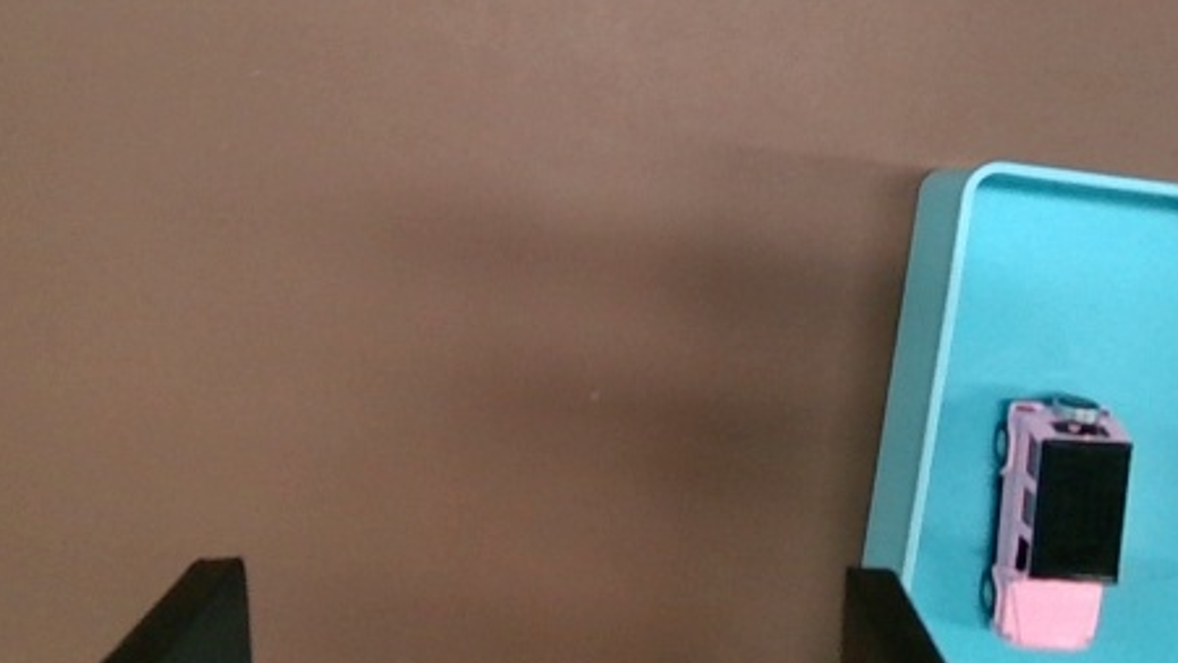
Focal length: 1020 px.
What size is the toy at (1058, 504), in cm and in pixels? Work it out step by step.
Actual size ≈ 13.0 cm
Endpoints: (1043, 649), (1070, 396)
Apparent size = √((1070 - 1043)² + (649 - 396)²) = 254 px
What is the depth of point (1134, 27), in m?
0.496
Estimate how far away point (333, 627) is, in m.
0.549
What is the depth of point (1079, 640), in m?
0.500
